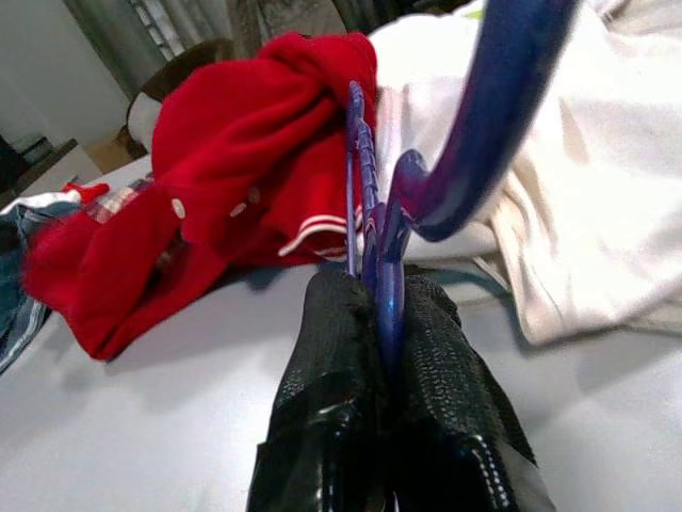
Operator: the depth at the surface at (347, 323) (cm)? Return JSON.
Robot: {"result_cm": 6.8}
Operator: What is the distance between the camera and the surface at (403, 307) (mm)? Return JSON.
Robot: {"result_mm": 74}
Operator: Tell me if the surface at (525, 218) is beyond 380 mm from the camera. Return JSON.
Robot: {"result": false}
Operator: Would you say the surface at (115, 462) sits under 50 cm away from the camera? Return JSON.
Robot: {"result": true}
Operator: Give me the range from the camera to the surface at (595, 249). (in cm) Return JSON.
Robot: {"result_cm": 15.2}
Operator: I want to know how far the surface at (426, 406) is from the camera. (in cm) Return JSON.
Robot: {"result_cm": 5.8}
